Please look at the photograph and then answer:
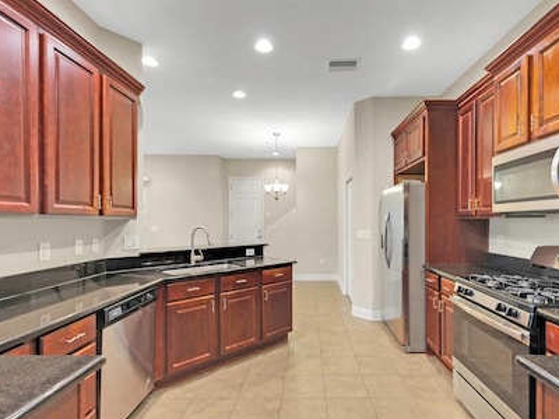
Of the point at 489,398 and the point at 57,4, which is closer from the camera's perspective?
the point at 489,398

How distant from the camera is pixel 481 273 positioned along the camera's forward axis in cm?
266

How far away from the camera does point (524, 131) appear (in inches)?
82.3

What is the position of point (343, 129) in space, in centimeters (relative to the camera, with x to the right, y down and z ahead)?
(120, -143, 606)

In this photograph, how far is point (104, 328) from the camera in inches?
79.8

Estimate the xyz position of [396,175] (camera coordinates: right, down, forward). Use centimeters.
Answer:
(161, -45, 440)

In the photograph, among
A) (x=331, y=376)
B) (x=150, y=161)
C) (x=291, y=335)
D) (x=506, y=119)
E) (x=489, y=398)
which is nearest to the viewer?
(x=489, y=398)

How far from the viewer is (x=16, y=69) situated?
1.96 m

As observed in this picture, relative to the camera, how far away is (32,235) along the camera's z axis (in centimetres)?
236

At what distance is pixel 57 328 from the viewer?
1.66 metres

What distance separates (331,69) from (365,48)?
525 mm

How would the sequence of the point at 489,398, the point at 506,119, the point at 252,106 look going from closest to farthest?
the point at 489,398, the point at 506,119, the point at 252,106

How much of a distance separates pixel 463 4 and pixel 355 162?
234 centimetres

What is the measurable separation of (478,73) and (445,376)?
305 cm

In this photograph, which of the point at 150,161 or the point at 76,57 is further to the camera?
the point at 150,161

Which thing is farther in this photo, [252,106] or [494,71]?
[252,106]

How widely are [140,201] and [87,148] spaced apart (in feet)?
2.46

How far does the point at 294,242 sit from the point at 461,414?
5665mm

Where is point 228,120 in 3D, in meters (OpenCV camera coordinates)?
(-0.80, -1.45, 5.78)

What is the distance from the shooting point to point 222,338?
307 cm

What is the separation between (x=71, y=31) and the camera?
89.9 inches

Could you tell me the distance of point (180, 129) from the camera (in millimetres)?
6351

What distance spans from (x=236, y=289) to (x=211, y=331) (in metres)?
0.44
